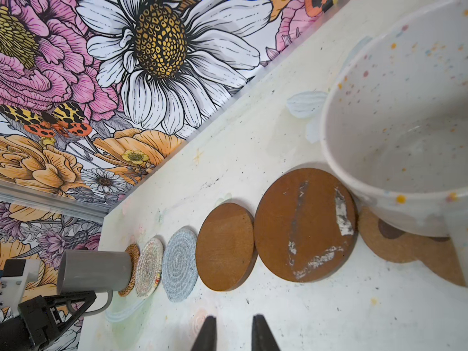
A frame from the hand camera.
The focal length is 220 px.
Query: How far left/right, up/down and in/out from the fingertips is the speckled white mug at (435, 115) in cm? A rough figure will do.
Result: It's 14 cm to the right, 7 cm up and 9 cm forward.
